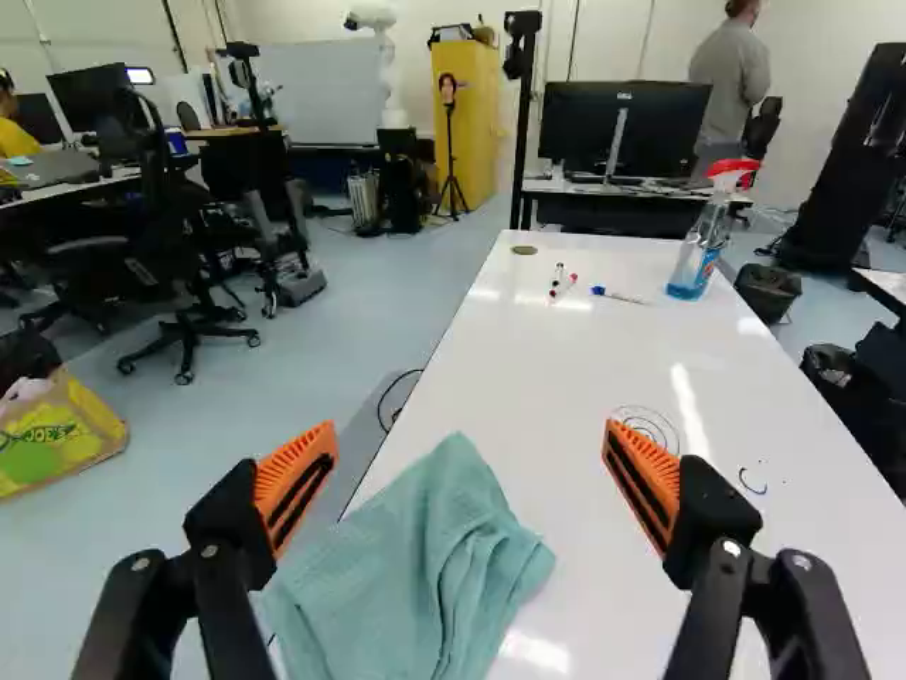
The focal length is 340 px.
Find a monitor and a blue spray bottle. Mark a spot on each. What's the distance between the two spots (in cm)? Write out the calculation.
Monitor: at (666, 112), depth ≈ 155.4 cm
Blue spray bottle: at (705, 240), depth ≈ 67.5 cm
Offset across the image ≈ 100.6 cm
Depth offset = 155.4 − 67.5 = 87.9 cm
Total distance = √(offset across the image² + depth offset²) = √(100.6² + 87.9²) = 133.6 cm
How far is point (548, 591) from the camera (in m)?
0.29
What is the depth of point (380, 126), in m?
2.85
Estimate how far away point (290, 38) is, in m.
4.17
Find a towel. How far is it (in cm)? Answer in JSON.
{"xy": [411, 591], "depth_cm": 27.8}
